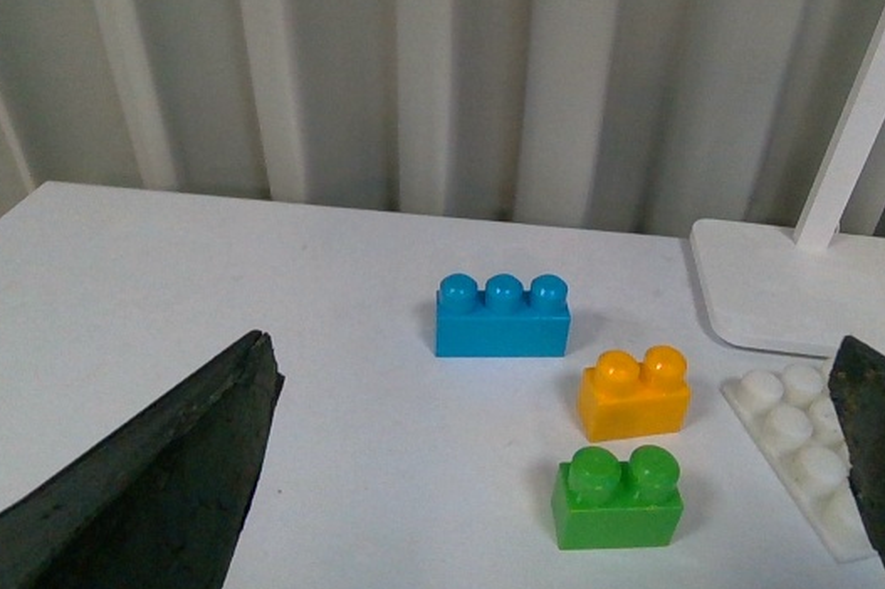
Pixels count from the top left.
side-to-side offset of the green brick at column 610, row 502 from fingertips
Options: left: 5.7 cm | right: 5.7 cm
right: 5.7 cm
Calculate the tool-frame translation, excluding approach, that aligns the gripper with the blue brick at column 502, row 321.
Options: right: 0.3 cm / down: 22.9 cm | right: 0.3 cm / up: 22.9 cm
right: 0.3 cm / down: 22.9 cm
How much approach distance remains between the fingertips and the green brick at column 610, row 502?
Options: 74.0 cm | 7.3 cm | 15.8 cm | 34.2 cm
15.8 cm
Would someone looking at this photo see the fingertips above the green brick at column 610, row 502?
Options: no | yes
yes
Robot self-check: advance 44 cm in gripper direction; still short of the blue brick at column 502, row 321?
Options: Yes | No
No
